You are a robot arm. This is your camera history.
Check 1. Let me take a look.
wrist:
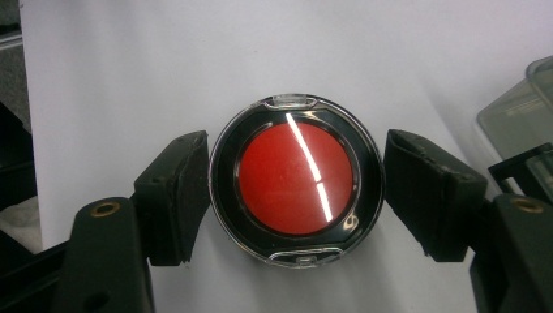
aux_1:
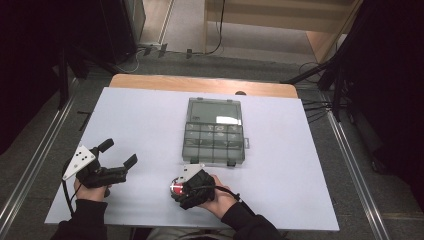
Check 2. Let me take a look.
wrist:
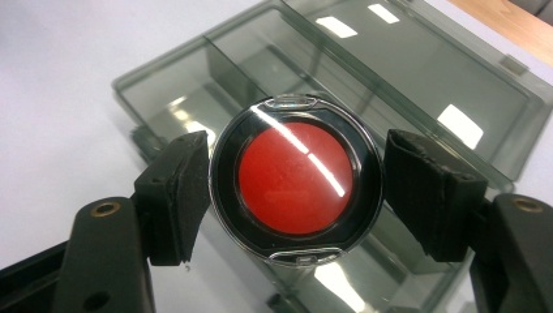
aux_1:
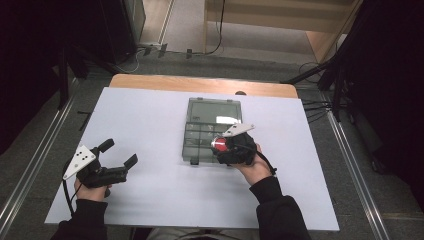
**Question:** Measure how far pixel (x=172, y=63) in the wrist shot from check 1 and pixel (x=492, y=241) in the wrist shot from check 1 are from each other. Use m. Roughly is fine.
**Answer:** 0.14 m.

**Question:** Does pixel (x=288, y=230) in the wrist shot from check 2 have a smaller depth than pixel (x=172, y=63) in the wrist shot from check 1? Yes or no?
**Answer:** Yes.

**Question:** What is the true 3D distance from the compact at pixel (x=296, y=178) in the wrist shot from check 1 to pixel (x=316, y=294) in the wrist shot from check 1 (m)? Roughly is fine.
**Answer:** 0.05 m.

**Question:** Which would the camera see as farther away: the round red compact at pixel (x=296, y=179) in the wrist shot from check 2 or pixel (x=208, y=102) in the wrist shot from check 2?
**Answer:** Pixel (x=208, y=102) in the wrist shot from check 2.

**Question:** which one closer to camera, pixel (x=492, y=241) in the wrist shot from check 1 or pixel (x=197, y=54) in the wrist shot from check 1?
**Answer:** Pixel (x=492, y=241) in the wrist shot from check 1.

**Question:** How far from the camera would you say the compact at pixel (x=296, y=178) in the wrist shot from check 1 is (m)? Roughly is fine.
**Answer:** 0.09 m.

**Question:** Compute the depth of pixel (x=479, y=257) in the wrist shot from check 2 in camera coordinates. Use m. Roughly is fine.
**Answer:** 0.07 m.

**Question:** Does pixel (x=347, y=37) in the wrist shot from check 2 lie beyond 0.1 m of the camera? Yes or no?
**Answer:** Yes.

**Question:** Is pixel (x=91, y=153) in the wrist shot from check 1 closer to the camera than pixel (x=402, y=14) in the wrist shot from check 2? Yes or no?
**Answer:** Yes.

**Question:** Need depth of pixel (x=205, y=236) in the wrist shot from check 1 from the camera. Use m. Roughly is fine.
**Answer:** 0.11 m.

